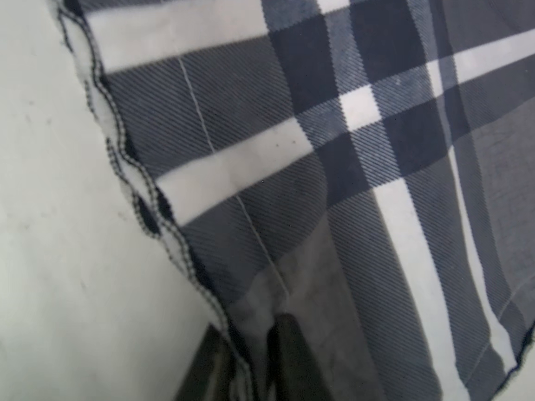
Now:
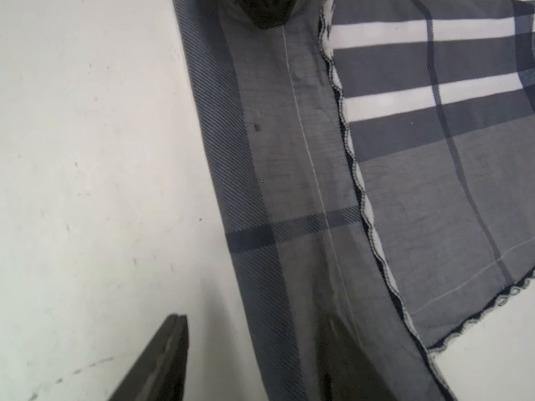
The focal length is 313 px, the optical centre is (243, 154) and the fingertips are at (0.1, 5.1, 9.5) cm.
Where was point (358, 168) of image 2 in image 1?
[487, 131]
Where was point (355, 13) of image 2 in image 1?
out of view
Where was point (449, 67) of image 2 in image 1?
out of view
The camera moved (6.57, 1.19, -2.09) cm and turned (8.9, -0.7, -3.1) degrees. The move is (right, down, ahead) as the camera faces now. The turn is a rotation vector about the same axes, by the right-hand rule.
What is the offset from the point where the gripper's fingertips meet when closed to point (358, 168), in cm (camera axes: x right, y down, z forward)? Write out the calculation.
In image 1: (487, 131)
Lens distortion: small
Corrected for the turn = (487, 131) rotated by (-8.9, 0.7, 3.1) degrees = (494, 193)
Disparity in x = 494 - 358 = 136 px
Pixels from centre = 494 - 243 = 251 px
Depth = (focal length * move right - pixels from centre * move ahead) / disparity = (313 * 6.57 - 251 * (-2.09)) / 136 = (2056.41 - (-524.59)) / 136 = 2581 / 136 = 19.0 cm
Right of the camera = (x - centre x) * depth / focal length = (358 - 243) * 19.0 / 313 = 7.0 cm
Down from the camera = (y - centre y) * depth / focal length = (168 - 154) * 19.0 / 313 = 0.8 cm
From the fingertips = (right, down, depth) - fingertips = (7.0, 0.8, 19.0) - (0.1, 5.1, 9.5) = (6.9, -4.3, 9.5) cm
Between the fingers? no
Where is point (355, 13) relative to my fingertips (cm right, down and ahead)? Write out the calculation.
In image 1: out of view, so can't triangulate
Estimated depth ≈ 21.1 cm
Right of the camera ≈ 7.6 cm
Down from the camera ≈ -8.9 cm
From the fingertips = (right, down, depth) - fingertips = (7.6, -8.9, 21.1) - (0.1, 5.1, 9.5) = (7.5, -14.0, 11.6) cm
Between the fingers? no
